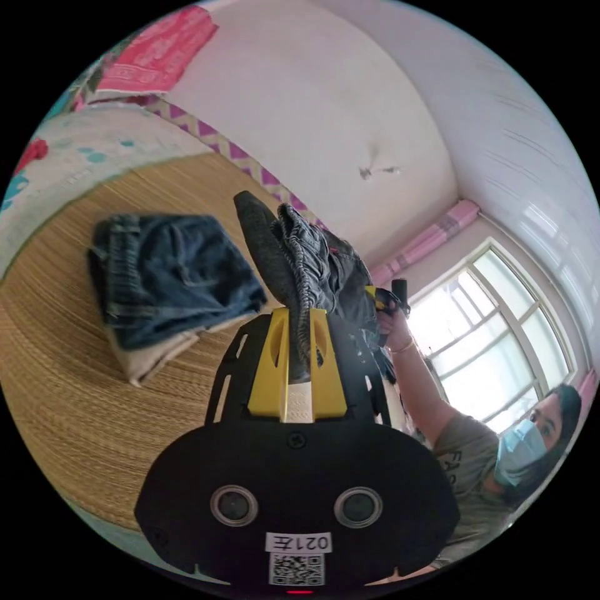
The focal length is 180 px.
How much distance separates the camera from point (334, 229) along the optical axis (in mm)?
2509
